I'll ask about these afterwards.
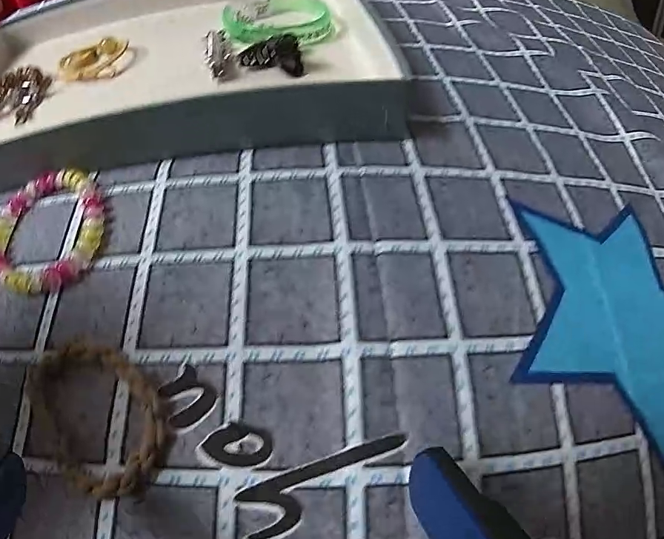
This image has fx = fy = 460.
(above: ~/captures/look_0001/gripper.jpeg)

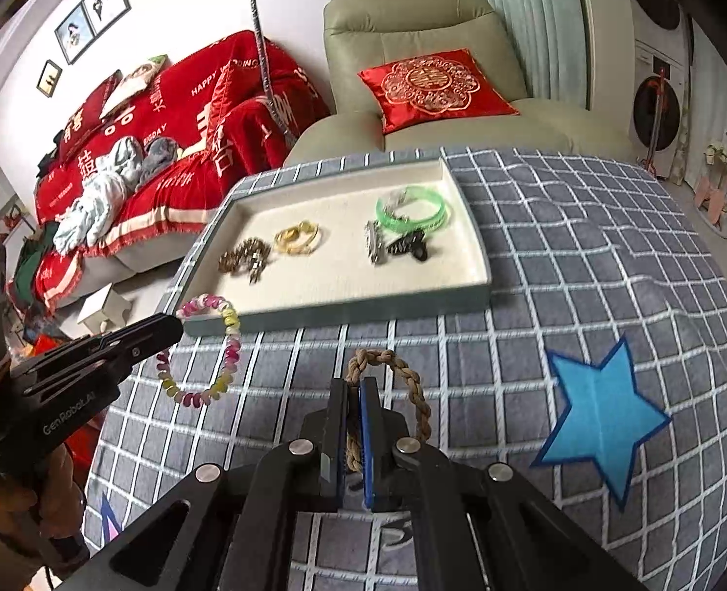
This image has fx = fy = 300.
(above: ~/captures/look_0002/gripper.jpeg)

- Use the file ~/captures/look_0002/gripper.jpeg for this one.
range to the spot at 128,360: 123 mm
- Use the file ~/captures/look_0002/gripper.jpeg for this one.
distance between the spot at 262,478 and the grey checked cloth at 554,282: 262 mm
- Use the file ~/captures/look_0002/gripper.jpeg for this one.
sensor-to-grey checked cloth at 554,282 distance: 228 mm
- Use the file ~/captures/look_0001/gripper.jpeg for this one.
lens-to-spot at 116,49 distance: 268 mm
